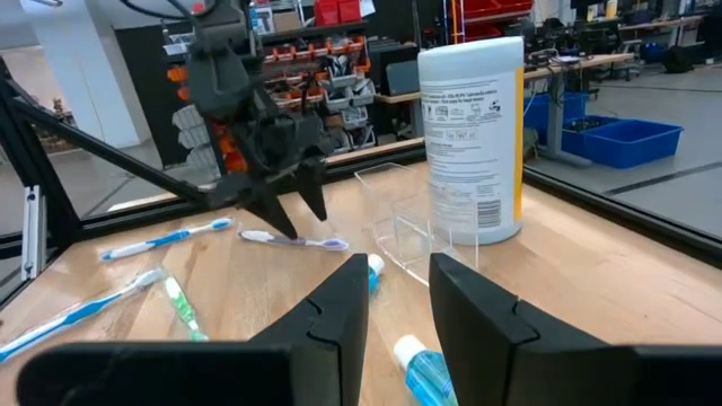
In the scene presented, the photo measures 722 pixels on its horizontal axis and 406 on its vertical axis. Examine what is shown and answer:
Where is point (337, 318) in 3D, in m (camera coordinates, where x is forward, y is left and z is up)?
(0.066, 0.005, -0.021)

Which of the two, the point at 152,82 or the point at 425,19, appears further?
the point at 425,19

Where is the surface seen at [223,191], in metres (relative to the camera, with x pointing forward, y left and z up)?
(0.390, 0.149, 0.015)

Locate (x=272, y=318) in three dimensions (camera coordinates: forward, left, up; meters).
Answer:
(0.355, 0.088, -0.111)

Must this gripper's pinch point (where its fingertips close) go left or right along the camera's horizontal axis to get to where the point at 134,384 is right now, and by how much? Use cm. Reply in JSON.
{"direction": "left", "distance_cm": 3.3}

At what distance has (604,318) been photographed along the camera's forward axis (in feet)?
0.94

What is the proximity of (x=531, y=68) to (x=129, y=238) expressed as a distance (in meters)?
2.65

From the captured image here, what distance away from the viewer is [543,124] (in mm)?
3137

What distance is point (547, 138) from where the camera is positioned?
304.4 cm

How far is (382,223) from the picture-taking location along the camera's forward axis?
19.90 inches

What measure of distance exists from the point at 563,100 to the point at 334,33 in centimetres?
191.5

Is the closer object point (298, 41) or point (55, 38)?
point (298, 41)

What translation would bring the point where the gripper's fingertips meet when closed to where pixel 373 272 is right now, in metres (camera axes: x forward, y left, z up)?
(0.268, -0.001, -0.051)

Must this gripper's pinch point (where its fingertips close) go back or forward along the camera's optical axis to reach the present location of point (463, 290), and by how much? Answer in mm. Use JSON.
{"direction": "back", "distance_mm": 30}

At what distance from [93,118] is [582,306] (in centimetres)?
568.3

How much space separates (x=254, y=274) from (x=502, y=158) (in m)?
0.31

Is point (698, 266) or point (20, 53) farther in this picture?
point (20, 53)

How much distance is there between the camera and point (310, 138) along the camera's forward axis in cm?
42.8

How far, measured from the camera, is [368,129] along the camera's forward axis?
2.32 m

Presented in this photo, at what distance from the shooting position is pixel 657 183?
7.655ft

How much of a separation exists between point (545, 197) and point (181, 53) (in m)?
2.58

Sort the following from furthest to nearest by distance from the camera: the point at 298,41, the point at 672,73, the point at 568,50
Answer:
1. the point at 672,73
2. the point at 568,50
3. the point at 298,41

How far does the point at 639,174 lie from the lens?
2.50 meters

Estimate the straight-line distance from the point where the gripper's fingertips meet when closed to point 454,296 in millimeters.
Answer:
28

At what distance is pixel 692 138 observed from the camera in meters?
2.97

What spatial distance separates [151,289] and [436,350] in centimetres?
34.7

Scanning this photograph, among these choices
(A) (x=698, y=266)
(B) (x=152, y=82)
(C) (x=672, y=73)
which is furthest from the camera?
(C) (x=672, y=73)
